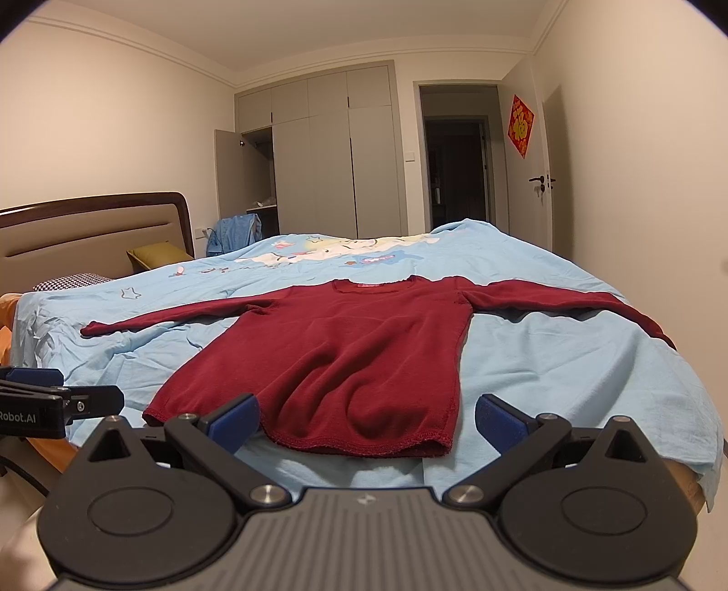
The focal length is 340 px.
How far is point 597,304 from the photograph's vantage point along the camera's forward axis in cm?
43.5

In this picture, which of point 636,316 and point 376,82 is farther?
point 376,82

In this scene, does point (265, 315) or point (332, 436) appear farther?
point (265, 315)

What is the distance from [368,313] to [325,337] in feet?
0.435

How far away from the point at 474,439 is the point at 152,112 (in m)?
3.350

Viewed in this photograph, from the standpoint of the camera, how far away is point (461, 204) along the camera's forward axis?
4.663m

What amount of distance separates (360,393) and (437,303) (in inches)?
10.95

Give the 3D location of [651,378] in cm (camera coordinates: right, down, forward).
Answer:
(28.9, 6.1, 25.0)

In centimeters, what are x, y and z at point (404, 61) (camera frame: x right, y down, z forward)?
(37.6, -270.8, 277.0)

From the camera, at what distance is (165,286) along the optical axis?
41.34 inches

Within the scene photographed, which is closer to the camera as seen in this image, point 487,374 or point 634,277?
point 487,374

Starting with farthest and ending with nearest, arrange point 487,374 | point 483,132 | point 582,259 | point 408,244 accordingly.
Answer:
point 483,132, point 582,259, point 408,244, point 487,374

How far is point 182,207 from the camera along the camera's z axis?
2.359m

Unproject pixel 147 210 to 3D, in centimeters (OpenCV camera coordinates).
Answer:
(-161.5, -78.9, 198.5)

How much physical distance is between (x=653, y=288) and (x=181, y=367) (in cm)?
212.0

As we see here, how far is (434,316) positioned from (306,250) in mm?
1449

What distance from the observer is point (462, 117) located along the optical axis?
3.794 meters

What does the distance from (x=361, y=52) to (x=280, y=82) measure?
3.301 ft

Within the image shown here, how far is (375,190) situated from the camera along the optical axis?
3283 mm

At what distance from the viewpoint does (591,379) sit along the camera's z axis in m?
0.285

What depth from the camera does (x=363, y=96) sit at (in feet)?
9.818

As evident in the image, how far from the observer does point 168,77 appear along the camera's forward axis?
216.3 cm

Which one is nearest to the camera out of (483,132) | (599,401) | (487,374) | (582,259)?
(599,401)
